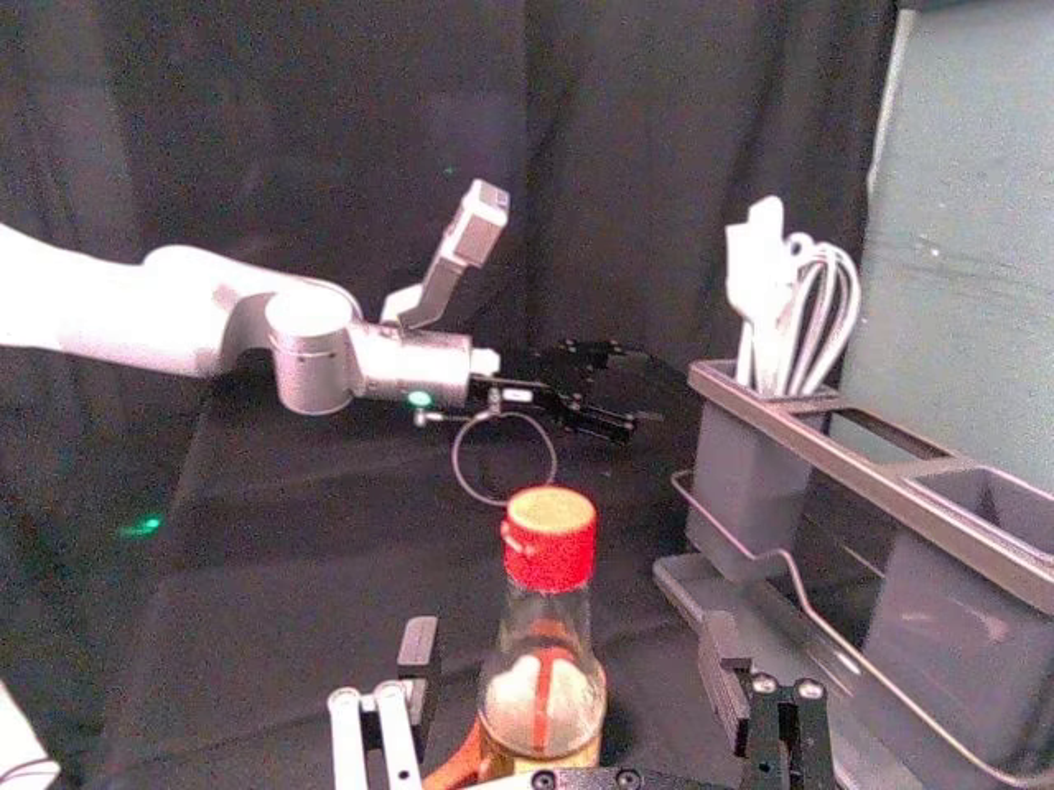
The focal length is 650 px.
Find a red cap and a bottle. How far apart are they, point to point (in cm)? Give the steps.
Red cap: pixel (550, 522), depth ≈ 20.5 cm
Bottle: pixel (544, 683), depth ≈ 22.9 cm
Gap across the image ≈ 6.2 cm
Depth gap = 22.9 - 20.5 = 2.4 cm
Straight-line distance = √(gap across the image² + depth gap²) = √(6.2² + 2.4²) = 6.6 cm
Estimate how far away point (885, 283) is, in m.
0.911
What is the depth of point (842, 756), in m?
0.322
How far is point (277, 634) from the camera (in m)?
0.394
